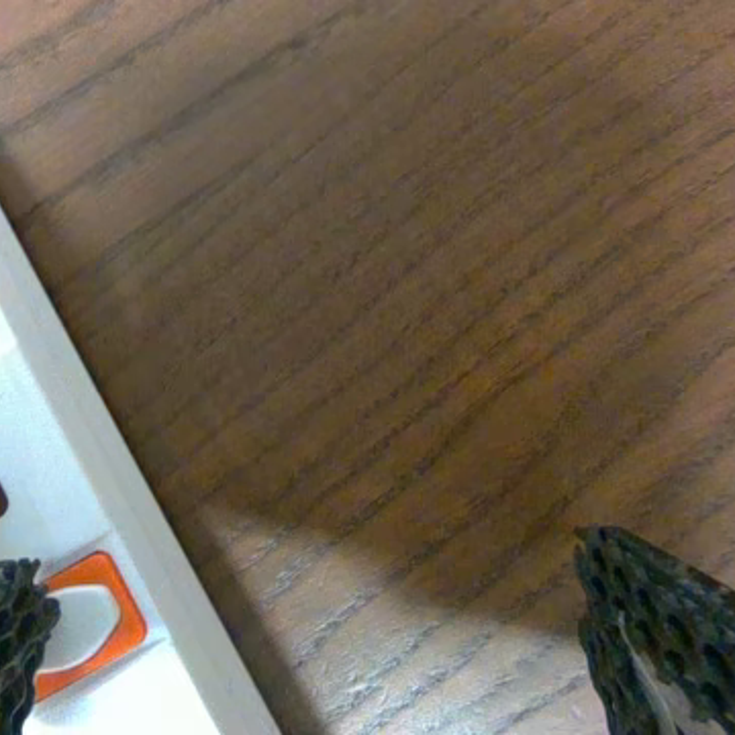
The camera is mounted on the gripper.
end effector tip to the orange switch at <90, 578> distance (centimetres)	3.1
